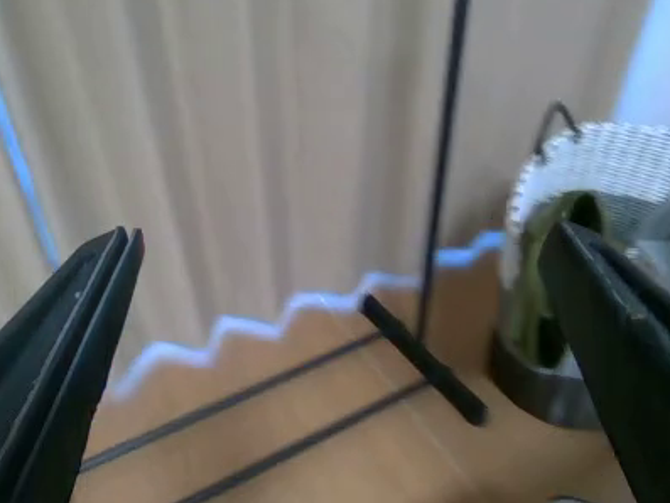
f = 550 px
Question: Where along the depth axis is the spot at [161, 321], counting from the camera?
Answer: 1.141 m from the camera.

Question: Less than 3.6 m between the lens and the spot at [446, 245]? (yes/no)
Answer: Yes

Question: Tell me the distance between the camera and the spot at [578, 86].
Answer: Somewhere near 1.395 m.

Question: Are the camera and the spot at [515, 14] more than 0.9 m apart? (yes/no)
Answer: Yes

Question: I need to know: is the spot at [505, 201] nearer the camera than the spot at [473, 19] is? (yes/no)
Answer: No

Question: How far is the spot at [424, 0] from me, looking through this camera?
Answer: Maybe 1.030 m.

